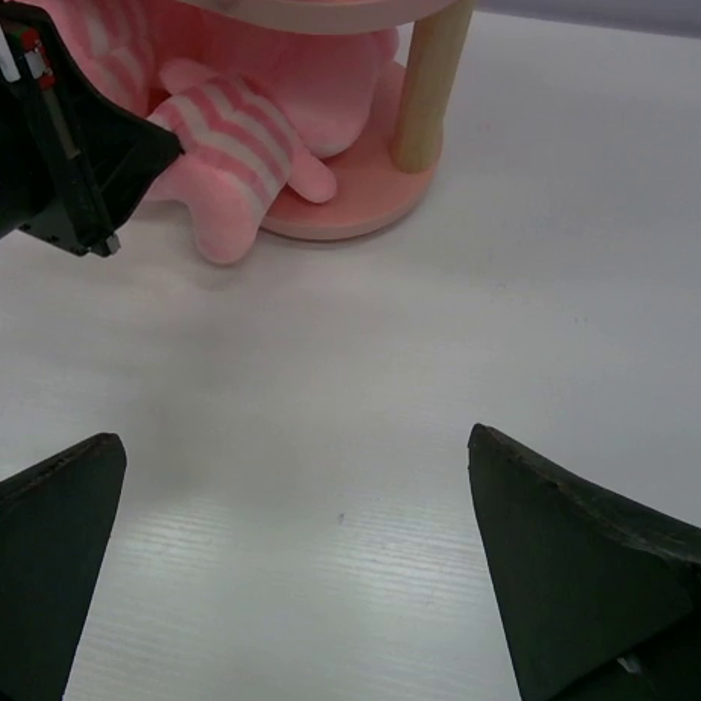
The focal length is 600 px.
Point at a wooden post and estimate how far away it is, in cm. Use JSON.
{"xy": [438, 35], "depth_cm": 32.5}
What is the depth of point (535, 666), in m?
0.105
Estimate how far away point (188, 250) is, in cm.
42.9
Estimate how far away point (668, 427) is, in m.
0.384
